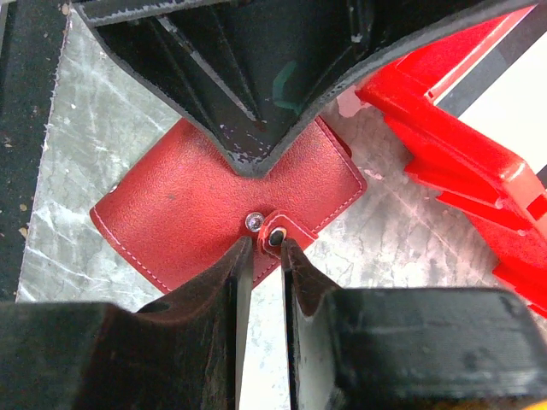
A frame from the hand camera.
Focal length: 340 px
> Could you work out the distance between the surface at (141, 248) and the surface at (257, 48), in mm?
101
> Could you work out the distance between the dark-red card holder at pixel (171, 221) and the surface at (237, 25), in mm?
90
> Could you work out the distance between the surface at (200, 223) and the surface at (259, 200), in mm?
28
> Could you work out the distance between the surface at (381, 190) and the surface at (455, 61), in mm?
73
> what is distance of the dark-red card holder at pixel (171, 221) to the camera
Answer in mm.
145
> How far is the surface at (237, 25) from me, looking through this camera, in mm?
81
